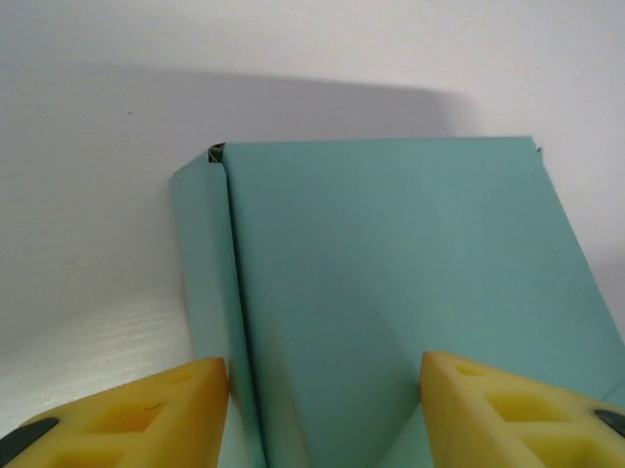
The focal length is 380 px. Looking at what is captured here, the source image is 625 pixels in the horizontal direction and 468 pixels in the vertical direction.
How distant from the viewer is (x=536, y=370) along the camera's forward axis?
0.383ft

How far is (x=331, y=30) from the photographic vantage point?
6.24 inches

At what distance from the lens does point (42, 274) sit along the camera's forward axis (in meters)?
0.107

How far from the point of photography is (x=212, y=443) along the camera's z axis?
83 mm

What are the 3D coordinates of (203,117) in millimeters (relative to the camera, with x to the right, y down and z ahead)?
(-36, -40, 130)

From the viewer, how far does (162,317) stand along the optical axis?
0.411 feet

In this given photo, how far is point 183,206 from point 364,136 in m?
0.091

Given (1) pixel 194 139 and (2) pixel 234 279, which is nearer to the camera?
(2) pixel 234 279

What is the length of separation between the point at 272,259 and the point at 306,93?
9.1 centimetres

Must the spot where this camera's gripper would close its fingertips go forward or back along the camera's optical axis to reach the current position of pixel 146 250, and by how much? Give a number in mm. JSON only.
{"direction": "forward", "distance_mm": 29}

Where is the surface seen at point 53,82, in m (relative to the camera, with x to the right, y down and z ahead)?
(-0.072, -0.042, 0.106)

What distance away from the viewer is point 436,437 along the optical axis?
0.266 feet

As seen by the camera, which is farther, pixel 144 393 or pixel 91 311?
pixel 91 311

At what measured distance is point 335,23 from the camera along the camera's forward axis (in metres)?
0.160

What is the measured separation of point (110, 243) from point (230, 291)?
0.163 feet

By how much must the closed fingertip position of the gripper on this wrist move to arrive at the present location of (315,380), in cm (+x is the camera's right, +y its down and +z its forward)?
(-0.1, -0.3, -1.0)

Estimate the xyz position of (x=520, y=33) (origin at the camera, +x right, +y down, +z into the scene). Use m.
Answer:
(0.134, -0.127, 0.240)

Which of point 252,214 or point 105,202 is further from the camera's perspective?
point 105,202

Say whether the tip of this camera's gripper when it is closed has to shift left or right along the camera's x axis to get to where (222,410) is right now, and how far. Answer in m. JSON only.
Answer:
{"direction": "left", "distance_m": 0.023}

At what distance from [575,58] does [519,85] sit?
86 mm

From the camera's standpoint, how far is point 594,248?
31.5 centimetres

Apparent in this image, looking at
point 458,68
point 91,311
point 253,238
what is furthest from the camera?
point 458,68

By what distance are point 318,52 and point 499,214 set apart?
0.311 feet

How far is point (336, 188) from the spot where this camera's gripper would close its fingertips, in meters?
0.047

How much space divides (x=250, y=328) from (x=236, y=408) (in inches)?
0.78

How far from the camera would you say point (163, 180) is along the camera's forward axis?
0.124m

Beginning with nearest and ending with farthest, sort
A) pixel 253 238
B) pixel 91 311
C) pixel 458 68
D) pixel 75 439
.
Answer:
pixel 75 439, pixel 253 238, pixel 91 311, pixel 458 68
